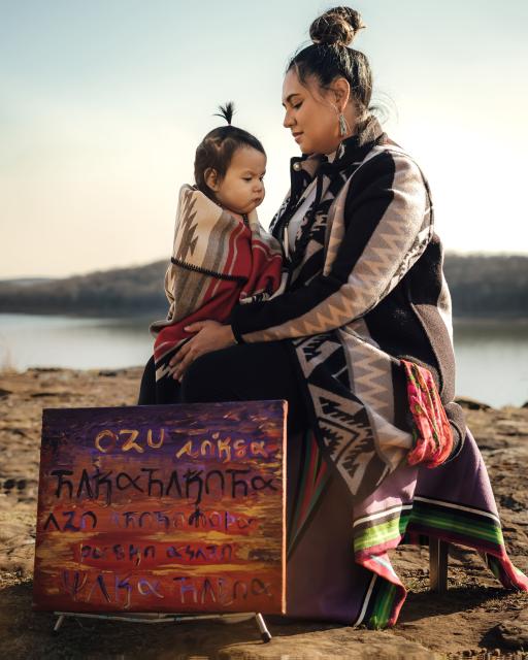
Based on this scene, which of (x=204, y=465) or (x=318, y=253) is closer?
(x=204, y=465)

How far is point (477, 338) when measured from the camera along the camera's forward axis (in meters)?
18.3

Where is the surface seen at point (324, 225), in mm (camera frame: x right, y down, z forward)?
(210, -363, 3146)

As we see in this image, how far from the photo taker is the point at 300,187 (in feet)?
11.4

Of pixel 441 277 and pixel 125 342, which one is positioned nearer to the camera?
pixel 441 277

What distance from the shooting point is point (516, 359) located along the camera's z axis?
14.4m

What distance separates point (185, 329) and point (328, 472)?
72cm

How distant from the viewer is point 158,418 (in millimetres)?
2697

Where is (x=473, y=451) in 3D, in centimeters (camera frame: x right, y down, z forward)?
(77, 45, 334)

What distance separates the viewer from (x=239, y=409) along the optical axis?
266 centimetres

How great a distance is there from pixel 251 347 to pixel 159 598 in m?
0.85

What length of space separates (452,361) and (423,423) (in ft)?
1.31

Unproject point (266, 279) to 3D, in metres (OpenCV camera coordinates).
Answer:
(0.01, -0.18, 3.22)

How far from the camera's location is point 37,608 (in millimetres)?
2734

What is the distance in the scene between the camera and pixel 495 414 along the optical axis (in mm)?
7504

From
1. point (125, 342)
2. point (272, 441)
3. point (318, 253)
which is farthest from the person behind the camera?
point (125, 342)

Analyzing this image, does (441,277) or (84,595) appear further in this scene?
(441,277)

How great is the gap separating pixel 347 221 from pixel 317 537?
1061mm

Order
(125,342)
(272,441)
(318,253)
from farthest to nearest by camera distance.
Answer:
1. (125,342)
2. (318,253)
3. (272,441)

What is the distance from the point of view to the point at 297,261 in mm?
3203

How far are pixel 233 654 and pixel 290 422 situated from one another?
0.76 meters

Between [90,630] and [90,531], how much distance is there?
387mm

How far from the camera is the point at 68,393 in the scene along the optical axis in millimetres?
8734
